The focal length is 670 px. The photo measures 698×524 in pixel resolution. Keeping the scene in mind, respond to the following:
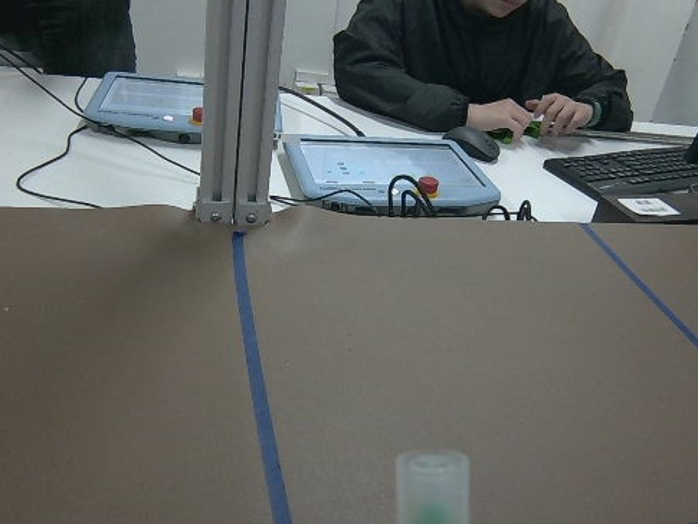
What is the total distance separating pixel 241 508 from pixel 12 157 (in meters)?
0.73

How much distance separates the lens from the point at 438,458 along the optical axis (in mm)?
141

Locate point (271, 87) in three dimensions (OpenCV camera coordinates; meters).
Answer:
(-0.067, -0.151, 0.580)

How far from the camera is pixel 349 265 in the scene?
2.022 ft

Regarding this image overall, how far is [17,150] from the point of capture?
0.95 m

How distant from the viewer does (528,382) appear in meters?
0.51

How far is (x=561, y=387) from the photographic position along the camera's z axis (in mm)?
509

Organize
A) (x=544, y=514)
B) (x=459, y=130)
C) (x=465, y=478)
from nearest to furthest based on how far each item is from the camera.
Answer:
(x=465, y=478), (x=544, y=514), (x=459, y=130)

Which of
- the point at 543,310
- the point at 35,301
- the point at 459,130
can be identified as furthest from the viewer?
the point at 459,130

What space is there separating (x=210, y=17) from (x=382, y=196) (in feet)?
1.39

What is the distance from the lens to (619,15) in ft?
7.63

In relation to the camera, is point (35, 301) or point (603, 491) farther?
point (35, 301)

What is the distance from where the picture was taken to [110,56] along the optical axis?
1337mm

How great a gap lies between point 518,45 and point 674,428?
3.429 feet

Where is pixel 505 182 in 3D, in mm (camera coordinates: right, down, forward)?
(262, -134, 1104)

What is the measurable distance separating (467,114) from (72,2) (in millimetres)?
808

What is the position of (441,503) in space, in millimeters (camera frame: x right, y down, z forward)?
(19, 50, 137)

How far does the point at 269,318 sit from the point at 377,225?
200 mm

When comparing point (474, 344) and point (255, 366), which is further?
point (474, 344)

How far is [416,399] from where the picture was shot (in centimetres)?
47.7

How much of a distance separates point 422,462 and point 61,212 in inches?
22.17

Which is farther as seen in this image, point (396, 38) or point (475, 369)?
point (396, 38)

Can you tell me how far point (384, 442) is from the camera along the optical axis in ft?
1.44
